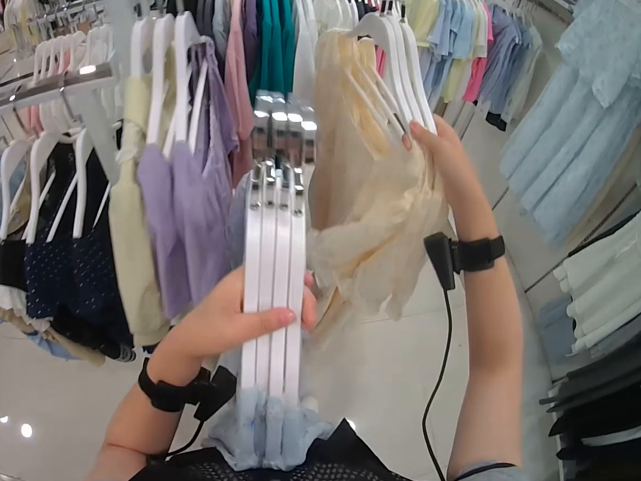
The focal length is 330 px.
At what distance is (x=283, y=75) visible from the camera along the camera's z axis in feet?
2.235

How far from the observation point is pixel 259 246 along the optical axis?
0.253 metres

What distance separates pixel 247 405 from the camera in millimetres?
250

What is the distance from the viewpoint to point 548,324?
1.372 m

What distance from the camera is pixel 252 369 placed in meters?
0.263

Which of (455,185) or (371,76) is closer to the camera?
(455,185)

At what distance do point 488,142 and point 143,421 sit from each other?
84.40 inches

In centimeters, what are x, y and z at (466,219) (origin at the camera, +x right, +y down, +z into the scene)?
(17.4, -2.5, 36.5)

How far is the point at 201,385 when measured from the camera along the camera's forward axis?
0.308 metres

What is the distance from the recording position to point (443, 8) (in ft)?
3.661

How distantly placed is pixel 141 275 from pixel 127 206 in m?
0.082

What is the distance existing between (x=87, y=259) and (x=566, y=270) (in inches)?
61.68

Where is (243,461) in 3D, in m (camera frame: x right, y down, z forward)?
(-0.062, 0.201, 0.248)

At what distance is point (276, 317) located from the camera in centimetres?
25.8

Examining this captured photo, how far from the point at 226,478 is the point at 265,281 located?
0.177 metres

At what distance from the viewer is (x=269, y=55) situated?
0.649 metres

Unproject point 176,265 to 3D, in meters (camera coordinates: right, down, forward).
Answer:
(-0.164, 0.029, 0.355)

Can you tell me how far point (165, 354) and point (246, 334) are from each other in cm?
8.8

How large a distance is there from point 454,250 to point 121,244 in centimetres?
38.7
